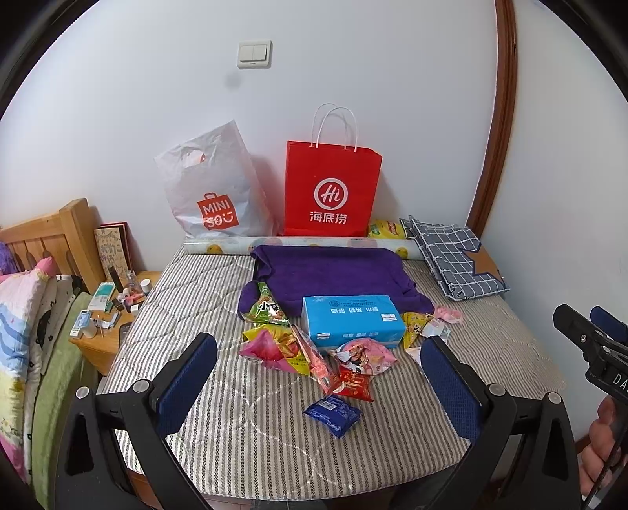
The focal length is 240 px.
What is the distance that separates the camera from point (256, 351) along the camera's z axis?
304 mm

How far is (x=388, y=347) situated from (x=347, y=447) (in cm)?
18.9

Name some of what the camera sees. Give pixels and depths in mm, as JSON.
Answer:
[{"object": "paper roll", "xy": [220, 246], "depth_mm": 565}, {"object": "cluttered nightstand", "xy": [114, 314], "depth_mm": 559}, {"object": "striped mattress", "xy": [243, 439], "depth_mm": 236}, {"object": "red paper bag", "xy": [332, 190], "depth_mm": 590}, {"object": "blue tissue box", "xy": [353, 320], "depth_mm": 362}, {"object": "purple towel", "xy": [334, 274], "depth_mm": 561}]

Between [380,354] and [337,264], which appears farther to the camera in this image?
[337,264]

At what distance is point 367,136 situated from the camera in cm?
61.2

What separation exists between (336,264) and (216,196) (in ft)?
1.109

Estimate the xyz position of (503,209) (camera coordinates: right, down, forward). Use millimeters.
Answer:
(644, -200, 646)

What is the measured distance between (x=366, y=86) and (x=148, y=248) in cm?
89.5

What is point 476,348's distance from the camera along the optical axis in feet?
1.280

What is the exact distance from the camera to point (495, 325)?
45.3cm

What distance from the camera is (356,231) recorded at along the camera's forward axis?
2.153ft

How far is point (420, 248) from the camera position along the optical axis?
64.7 centimetres

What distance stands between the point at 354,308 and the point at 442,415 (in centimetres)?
22.8

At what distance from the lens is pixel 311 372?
12.88 inches

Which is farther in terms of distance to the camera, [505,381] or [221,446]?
[505,381]

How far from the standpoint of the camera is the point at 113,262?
2.140ft

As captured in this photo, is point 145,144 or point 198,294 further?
point 145,144

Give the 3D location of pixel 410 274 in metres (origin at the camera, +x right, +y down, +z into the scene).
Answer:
(0.245, 0.021, 0.612)
